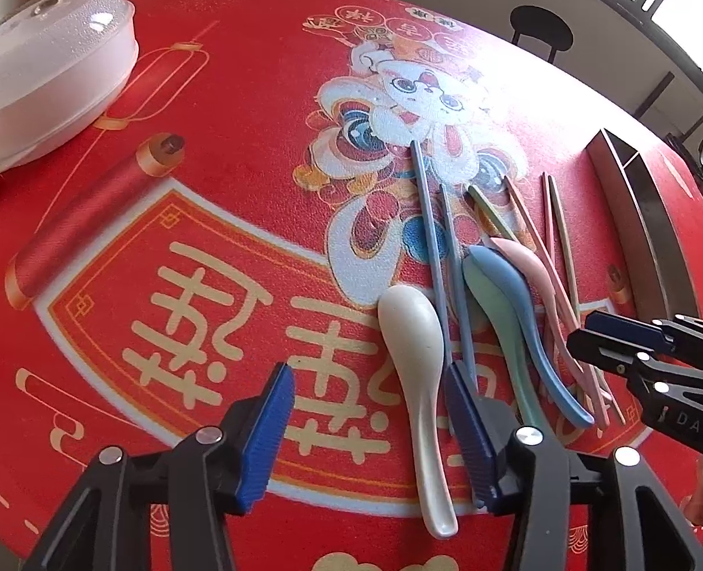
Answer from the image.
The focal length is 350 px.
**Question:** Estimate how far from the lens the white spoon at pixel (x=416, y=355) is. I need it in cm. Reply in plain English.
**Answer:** That's 18.4 cm.

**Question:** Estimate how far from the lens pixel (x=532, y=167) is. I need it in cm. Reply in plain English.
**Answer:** That's 31.1 cm.

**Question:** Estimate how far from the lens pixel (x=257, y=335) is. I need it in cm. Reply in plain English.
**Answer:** That's 18.8 cm.

